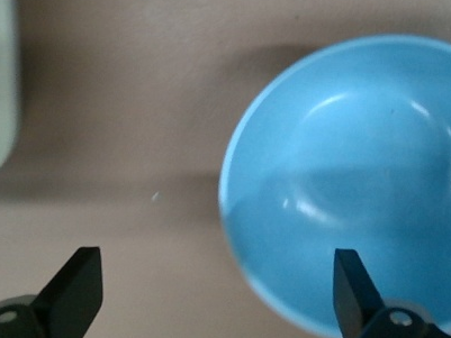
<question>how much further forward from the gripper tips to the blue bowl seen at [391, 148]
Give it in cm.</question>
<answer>In the pointing direction, the distance still to close between the jaws and the blue bowl seen at [391, 148] is 5.8 centimeters.</answer>
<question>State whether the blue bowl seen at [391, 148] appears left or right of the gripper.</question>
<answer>Relative to the gripper, the blue bowl seen at [391, 148] is on the right.</answer>
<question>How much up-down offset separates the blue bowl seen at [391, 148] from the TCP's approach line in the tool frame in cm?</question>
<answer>In the eye-in-hand camera, the up/down gap between the gripper's aim and the blue bowl seen at [391, 148] is 4.0 centimeters up.</answer>
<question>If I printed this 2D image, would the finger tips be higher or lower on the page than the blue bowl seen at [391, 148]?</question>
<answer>The finger tips are lower in the 2D image.</answer>
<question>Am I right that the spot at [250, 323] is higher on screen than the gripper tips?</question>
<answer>No.</answer>
